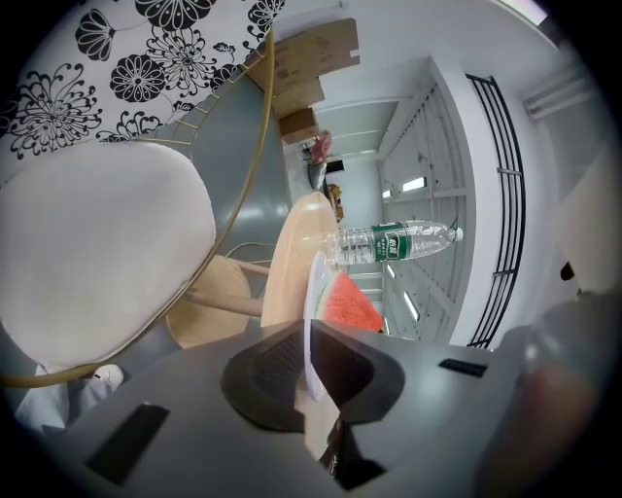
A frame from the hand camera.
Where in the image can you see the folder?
Can't see any folder
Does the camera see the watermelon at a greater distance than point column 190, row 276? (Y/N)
N
